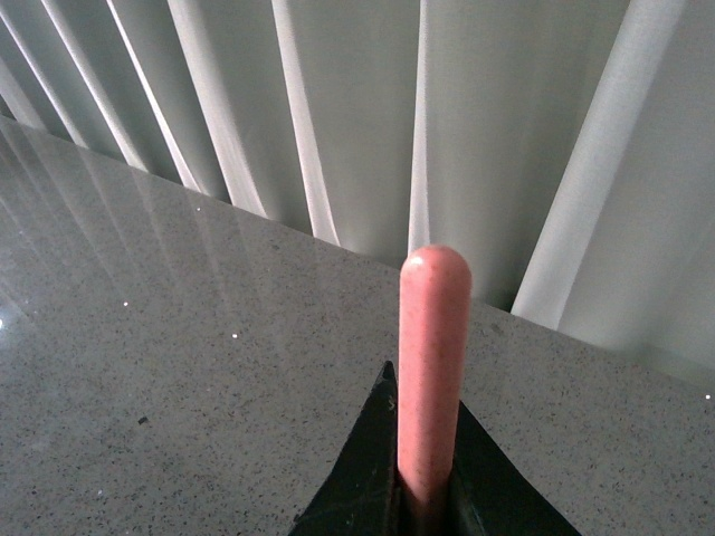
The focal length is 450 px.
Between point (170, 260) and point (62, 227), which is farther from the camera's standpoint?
point (62, 227)

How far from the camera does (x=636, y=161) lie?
276mm

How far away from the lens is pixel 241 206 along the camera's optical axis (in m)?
0.611

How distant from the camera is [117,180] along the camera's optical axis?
2.325ft

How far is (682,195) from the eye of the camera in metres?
0.287

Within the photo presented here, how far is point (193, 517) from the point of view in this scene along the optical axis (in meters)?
0.315

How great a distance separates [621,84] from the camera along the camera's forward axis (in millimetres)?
251

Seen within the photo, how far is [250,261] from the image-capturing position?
52.4 cm

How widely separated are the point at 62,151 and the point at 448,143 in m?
0.778

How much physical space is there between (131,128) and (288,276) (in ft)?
1.280

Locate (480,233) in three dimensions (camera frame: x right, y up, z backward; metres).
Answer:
(0.114, 0.037, -0.414)

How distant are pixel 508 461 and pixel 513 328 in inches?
14.72

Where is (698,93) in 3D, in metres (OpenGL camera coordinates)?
(0.186, 0.099, -0.241)

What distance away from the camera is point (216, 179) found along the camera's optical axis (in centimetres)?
63.3

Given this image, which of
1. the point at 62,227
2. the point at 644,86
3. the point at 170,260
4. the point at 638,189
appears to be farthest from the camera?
the point at 62,227

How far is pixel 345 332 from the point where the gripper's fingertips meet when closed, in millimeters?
335

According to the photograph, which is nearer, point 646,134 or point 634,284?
point 646,134

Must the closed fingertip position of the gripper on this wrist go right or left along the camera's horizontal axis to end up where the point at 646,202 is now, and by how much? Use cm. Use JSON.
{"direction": "right", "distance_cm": 18.5}

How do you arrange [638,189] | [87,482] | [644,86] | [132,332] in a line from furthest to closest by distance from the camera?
[132,332] → [87,482] → [638,189] → [644,86]

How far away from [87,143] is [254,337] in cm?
62.4

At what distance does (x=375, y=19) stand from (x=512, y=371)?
0.313m

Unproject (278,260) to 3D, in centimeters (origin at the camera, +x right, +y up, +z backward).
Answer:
(-9.3, 1.5, -52.0)

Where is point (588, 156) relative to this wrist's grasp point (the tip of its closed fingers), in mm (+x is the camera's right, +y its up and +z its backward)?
(144, 100, -191)

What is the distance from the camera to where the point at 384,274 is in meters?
0.490

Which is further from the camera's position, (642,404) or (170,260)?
(170,260)

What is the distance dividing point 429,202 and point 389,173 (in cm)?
6.9

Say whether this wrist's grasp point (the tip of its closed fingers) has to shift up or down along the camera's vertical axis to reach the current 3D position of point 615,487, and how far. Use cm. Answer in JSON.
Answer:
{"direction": "down", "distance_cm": 12.7}
